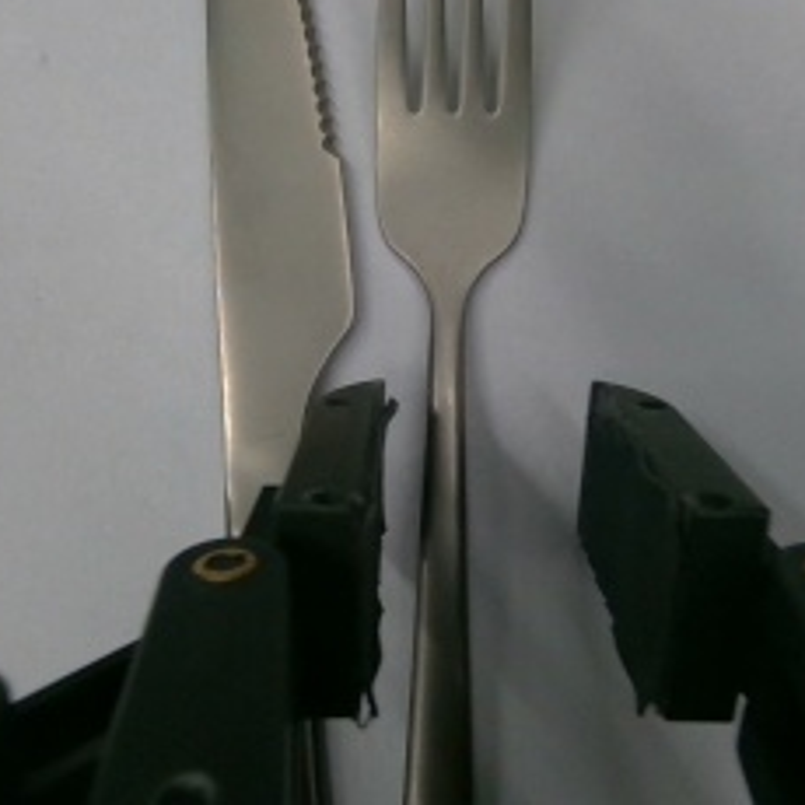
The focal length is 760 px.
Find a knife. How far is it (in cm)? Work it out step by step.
Position in the image: (278, 166)
Opposite edges: (218, 250), (348, 244)
Apparent size = √((348 − 218)² + (250 − 244)²) = 130 px
Physical size ≈ 2.0 cm
Depth = focal length × physical size ÷ apparent size = 760 × 2.0 ÷ 130 = 11.7 cm
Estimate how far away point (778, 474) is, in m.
0.11
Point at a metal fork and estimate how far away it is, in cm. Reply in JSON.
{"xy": [453, 134], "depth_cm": 11.8}
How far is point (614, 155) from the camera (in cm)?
11.7
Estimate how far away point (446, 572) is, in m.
0.11
